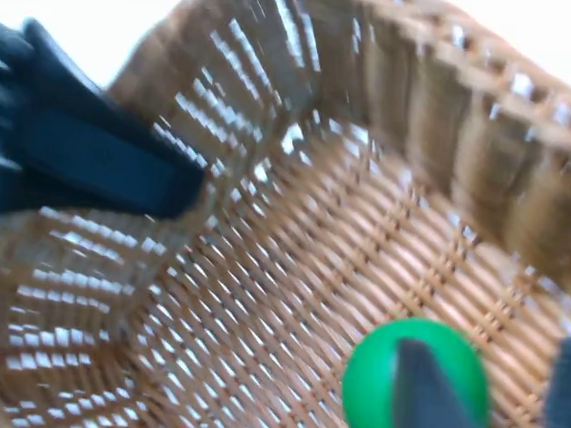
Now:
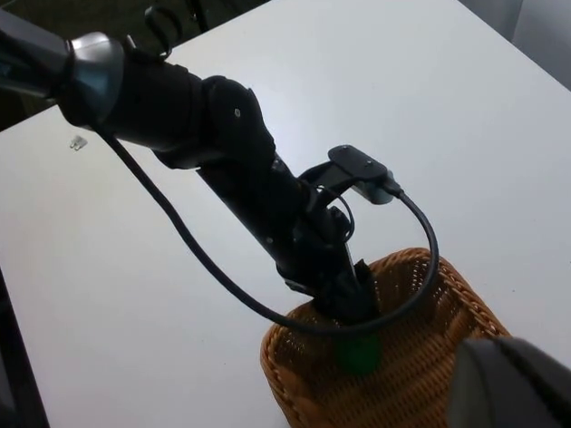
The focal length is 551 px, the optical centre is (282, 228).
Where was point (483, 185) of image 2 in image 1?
out of view
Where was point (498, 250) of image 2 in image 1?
out of view
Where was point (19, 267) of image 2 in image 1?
out of view
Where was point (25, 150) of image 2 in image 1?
out of view
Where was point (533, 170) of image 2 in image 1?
out of view
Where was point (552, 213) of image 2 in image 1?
out of view
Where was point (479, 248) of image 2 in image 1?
out of view
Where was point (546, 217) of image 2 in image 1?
out of view
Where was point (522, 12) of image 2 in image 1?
out of view
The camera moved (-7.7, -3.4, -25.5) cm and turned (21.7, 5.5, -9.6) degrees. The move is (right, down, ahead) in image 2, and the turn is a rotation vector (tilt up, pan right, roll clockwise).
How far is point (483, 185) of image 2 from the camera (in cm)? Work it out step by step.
Match in image 1: out of view, so can't triangulate
Depth ≈ 62.9 cm
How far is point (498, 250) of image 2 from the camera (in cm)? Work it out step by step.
Match in image 1: out of view, so can't triangulate
Depth ≈ 58.5 cm
